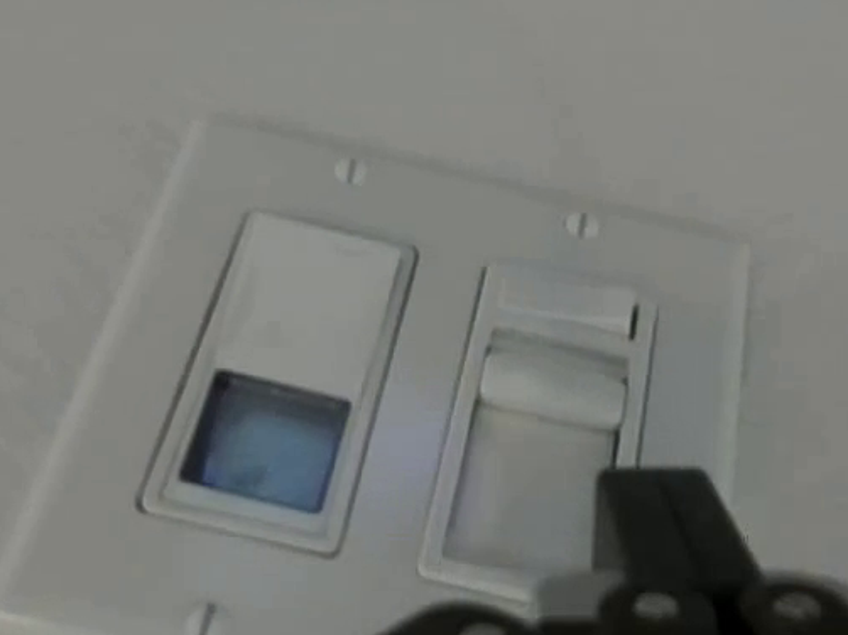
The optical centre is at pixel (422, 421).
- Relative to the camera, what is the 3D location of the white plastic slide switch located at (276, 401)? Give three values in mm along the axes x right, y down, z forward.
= (-26, -3, 214)
